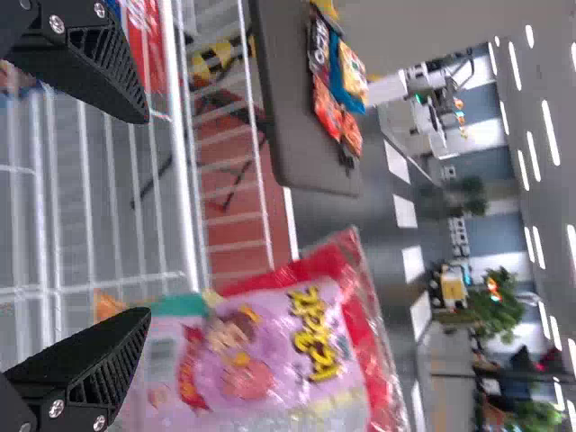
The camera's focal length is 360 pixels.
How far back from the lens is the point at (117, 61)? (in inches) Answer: ~4.9 inches
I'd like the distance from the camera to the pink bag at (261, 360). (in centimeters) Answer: ~23.4 centimeters
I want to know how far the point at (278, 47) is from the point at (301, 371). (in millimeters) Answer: ~1029 millimeters
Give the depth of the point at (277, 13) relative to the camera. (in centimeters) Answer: ~109.9 centimeters
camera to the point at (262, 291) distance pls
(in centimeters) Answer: ~26.8 centimeters
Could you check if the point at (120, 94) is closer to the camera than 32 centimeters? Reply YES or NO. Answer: YES
